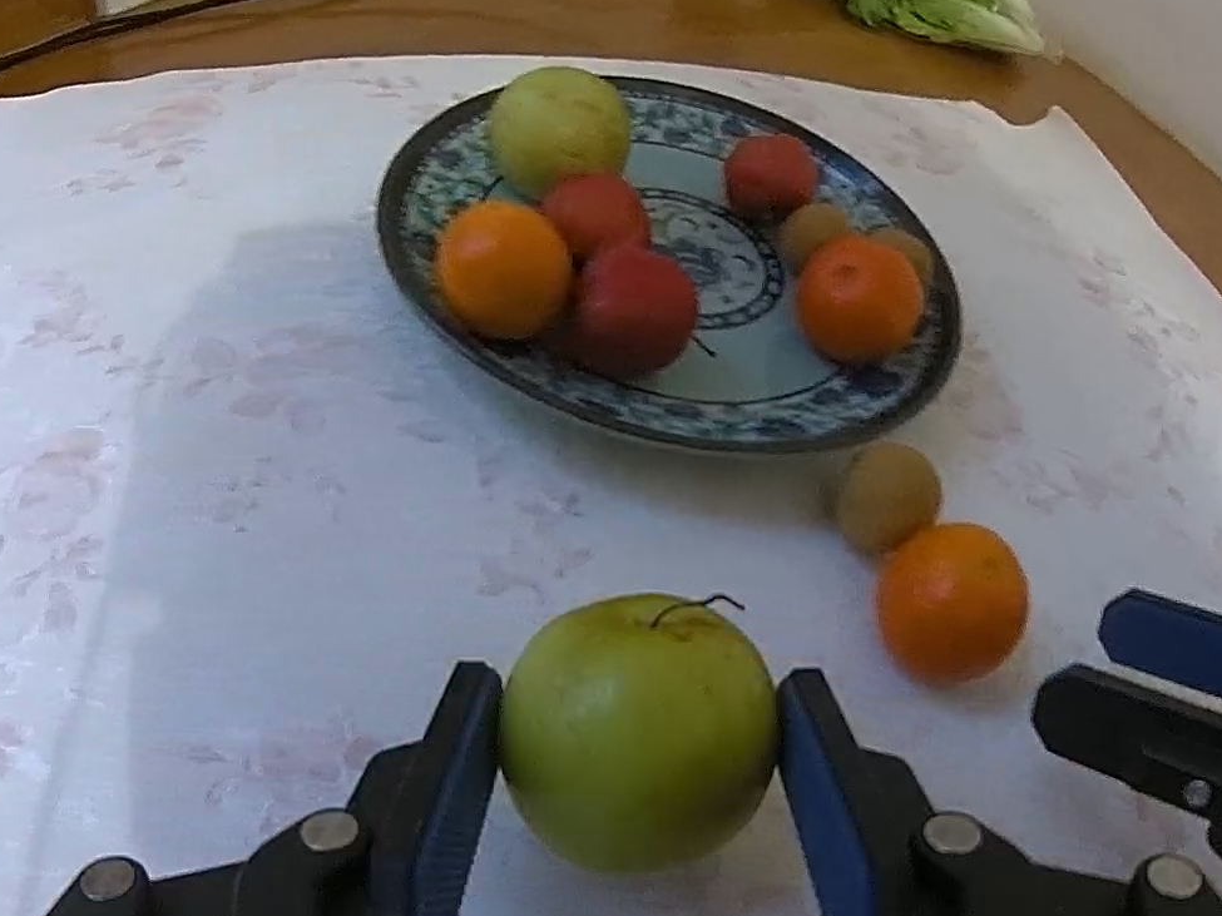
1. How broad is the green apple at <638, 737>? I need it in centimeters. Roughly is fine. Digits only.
4
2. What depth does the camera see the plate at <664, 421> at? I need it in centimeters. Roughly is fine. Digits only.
18
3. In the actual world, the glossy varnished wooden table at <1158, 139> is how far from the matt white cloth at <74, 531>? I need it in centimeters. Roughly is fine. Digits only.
76
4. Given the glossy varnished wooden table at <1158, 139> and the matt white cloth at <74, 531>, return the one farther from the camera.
glossy varnished wooden table
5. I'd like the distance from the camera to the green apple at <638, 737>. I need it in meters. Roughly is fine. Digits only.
0.10
